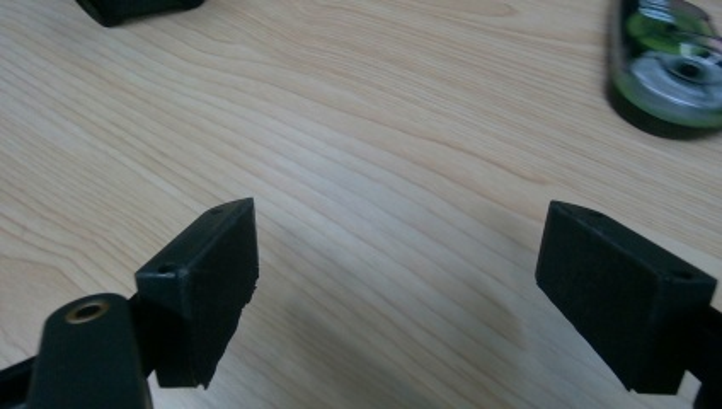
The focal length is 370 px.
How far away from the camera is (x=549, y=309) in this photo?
111mm

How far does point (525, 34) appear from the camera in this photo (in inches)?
7.00

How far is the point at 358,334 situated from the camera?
0.360 feet

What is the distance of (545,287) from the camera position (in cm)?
11.0

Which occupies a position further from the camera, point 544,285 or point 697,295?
point 544,285

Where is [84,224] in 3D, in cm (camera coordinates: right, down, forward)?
(-10.0, 0.7, 13.3)

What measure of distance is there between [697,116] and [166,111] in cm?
20.9

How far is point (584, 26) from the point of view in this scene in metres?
0.180

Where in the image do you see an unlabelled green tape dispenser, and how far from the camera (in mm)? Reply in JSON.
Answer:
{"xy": [670, 65], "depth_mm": 143}

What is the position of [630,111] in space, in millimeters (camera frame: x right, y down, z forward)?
(110, -38, 150)

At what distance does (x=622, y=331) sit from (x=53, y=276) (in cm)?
16.1

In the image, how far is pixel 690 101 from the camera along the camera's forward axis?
135 millimetres

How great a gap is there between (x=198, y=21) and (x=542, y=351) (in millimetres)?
214

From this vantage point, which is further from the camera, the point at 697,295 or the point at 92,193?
the point at 92,193

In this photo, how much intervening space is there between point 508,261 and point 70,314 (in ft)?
0.368

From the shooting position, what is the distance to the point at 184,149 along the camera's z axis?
14.9 centimetres

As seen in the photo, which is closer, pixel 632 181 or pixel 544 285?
pixel 544 285

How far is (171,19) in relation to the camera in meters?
0.195
